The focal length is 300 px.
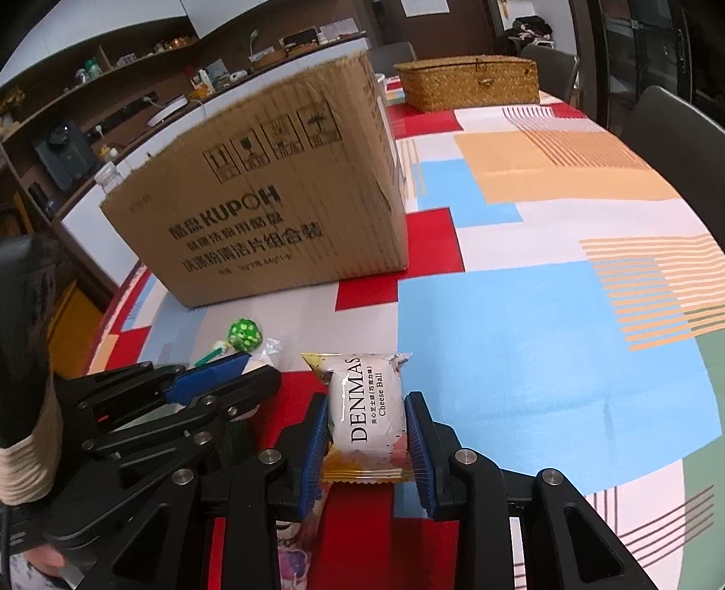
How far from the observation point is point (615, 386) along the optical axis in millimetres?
118

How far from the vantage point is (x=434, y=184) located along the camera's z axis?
0.291 metres

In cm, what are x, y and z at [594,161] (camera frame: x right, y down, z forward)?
(27.9, -17.2, 25.3)

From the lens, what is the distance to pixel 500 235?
0.711 feet

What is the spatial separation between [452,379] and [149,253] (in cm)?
26.2

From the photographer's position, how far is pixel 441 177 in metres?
0.298

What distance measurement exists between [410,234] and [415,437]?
0.622 ft

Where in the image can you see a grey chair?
(690, 148)

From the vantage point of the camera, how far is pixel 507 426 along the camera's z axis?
13.0 cm

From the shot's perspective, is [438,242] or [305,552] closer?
[305,552]

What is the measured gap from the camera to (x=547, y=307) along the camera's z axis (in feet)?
0.543

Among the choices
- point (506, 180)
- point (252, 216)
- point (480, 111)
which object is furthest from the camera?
point (480, 111)

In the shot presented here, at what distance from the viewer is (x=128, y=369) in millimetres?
126

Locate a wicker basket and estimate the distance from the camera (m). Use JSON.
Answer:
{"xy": [468, 83], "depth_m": 0.406}

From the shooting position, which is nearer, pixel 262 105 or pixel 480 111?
pixel 262 105

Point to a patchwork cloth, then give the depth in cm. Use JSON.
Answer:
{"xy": [531, 336], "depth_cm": 15.7}

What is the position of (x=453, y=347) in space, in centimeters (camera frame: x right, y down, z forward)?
(5.5, 3.1, 17.0)

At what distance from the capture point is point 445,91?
0.420m

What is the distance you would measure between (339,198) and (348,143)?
0.036 meters

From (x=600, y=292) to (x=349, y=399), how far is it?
183 mm
